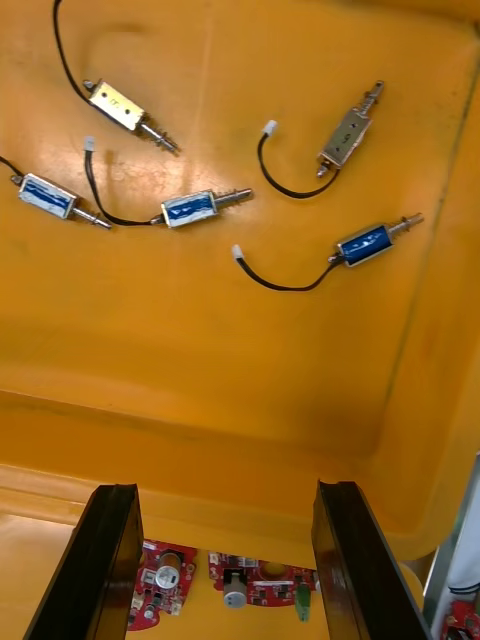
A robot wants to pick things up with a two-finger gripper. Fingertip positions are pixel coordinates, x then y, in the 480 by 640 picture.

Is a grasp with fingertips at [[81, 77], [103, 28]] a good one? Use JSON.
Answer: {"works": false, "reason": "misses"}

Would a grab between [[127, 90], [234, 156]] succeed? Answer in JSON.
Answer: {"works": false, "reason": "finger_hits_object"}

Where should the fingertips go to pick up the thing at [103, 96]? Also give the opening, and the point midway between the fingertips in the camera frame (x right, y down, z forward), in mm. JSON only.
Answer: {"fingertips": [[74, 94], [200, 154]], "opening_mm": 80, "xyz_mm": [-54, -107, 226]}

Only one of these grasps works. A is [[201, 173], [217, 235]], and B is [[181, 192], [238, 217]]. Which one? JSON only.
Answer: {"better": "A", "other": "finger_hits_object"}

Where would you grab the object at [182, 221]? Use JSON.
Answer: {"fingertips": [[191, 176], [208, 238]]}

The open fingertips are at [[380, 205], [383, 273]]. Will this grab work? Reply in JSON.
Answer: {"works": true}

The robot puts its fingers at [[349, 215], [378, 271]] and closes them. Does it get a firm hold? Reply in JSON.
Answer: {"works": true}

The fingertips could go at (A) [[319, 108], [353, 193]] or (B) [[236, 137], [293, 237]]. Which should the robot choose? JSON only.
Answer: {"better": "A", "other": "slips"}

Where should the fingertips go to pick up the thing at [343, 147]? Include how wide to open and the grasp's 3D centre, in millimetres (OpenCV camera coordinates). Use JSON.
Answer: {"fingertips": [[256, 187], [395, 111]], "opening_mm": 89, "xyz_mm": [54, -92, 225]}

